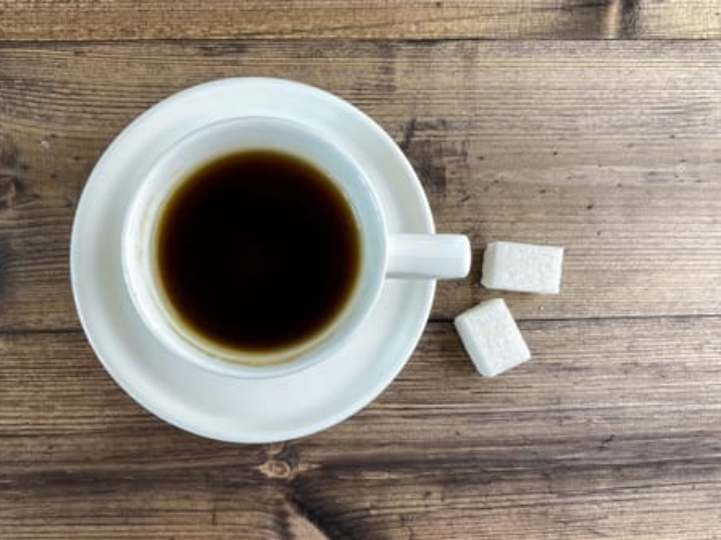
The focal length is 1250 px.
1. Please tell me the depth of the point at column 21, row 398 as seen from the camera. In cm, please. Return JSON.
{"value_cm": 50.9}
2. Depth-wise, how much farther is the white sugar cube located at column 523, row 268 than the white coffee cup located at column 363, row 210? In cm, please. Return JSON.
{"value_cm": 6.9}
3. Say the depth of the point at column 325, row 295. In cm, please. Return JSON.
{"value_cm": 46.3}
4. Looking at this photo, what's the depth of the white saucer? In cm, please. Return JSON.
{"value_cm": 46.6}
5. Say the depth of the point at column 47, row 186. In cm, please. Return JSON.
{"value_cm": 50.7}
